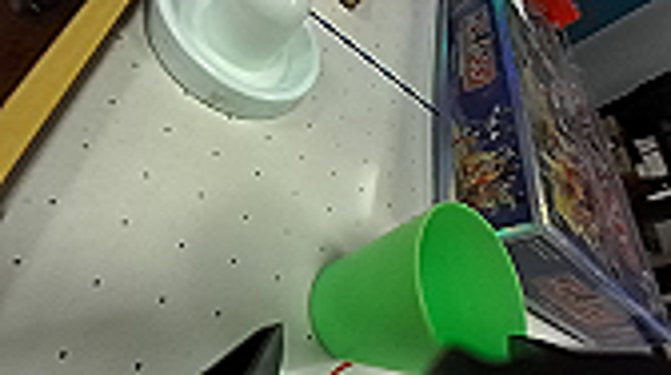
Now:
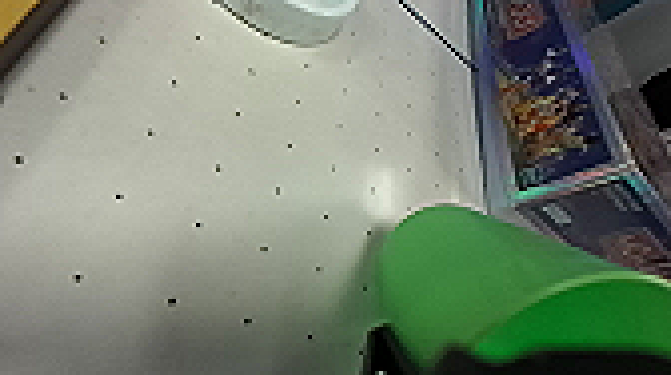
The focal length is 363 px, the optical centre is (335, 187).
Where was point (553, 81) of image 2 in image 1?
[497, 137]
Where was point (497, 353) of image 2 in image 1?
out of view
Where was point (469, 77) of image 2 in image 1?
[429, 122]
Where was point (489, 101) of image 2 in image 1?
[445, 144]
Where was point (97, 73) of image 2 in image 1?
[81, 177]
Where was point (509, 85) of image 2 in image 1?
[460, 137]
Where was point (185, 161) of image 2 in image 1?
[154, 244]
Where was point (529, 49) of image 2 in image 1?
[480, 103]
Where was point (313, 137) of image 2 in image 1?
[269, 206]
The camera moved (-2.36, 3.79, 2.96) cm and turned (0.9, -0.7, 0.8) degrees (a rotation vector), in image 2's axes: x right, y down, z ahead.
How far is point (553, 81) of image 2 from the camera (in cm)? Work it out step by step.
Match in image 1: (497, 137)
Lens distortion: small
With the camera's turn undone = (497, 137) rotated by (-0.9, 0.7, -0.8) degrees = (501, 140)
Shift in y = 140 - 81 = 59 px
Pixels from centre = 140 - 187 = -47 px
Depth = (focal length · move down - pixels from centre · move ahead) / shift = (363 · 3.79 - (-47) · 2.96) / 59 = (1375.77 - (-139.12)) / 59 = 1514.89 / 59 = 25.7 cm
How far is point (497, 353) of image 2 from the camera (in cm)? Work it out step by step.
Match in image 1: out of view, so can't triangulate
Estimated depth ≈ 14.3 cm
